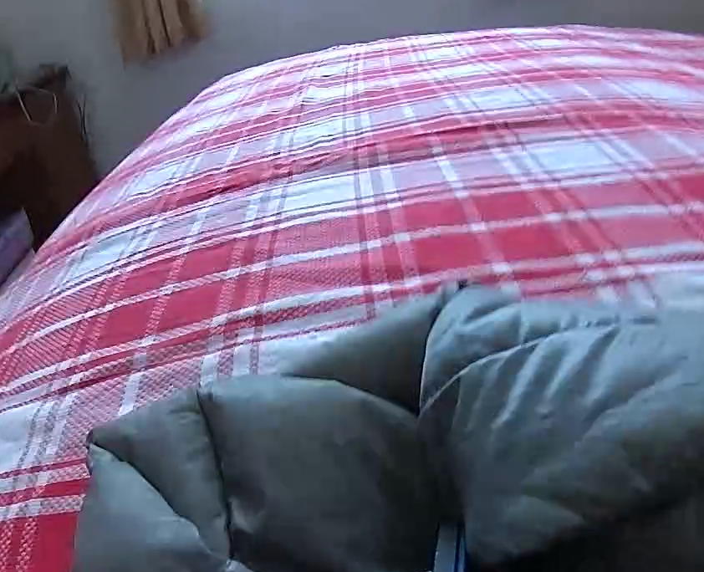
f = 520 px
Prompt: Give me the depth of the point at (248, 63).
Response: 1.632m.

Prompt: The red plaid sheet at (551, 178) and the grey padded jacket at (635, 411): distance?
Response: 0.202m.

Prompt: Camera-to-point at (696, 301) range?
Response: 0.158m.

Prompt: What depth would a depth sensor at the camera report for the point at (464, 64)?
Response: 0.563m.

